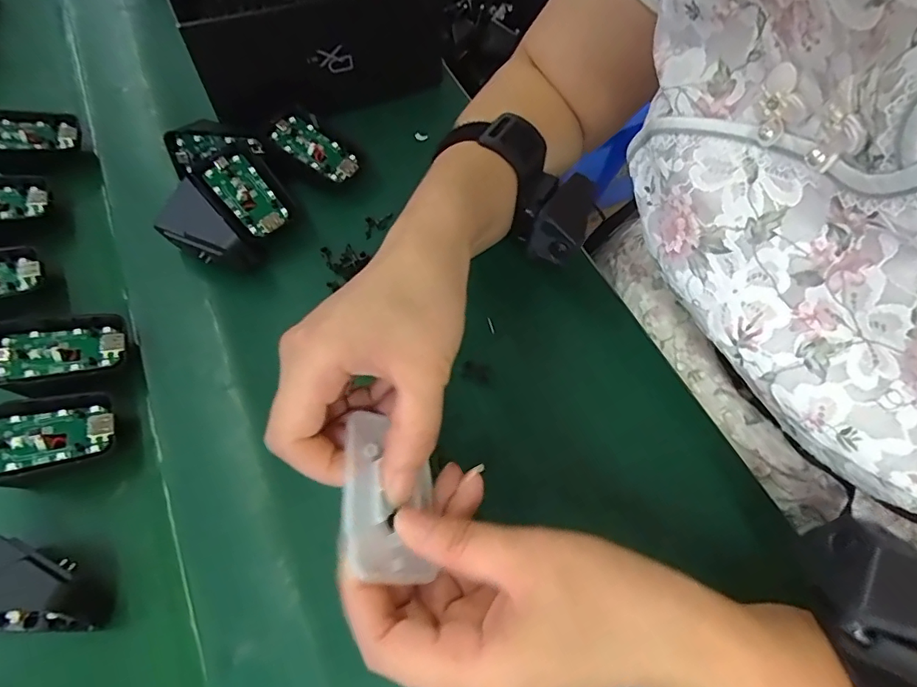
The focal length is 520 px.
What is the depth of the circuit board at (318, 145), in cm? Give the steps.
Opposite edges: (278, 119), (352, 177)
True size ≈ 7.1 cm
Apparent size = √((352 - 278)² + (177 - 119)²) = 94 px
Distance from the camera = focal length · true size / apparent size = 520 · 7.1 / 94 = 39.3 cm
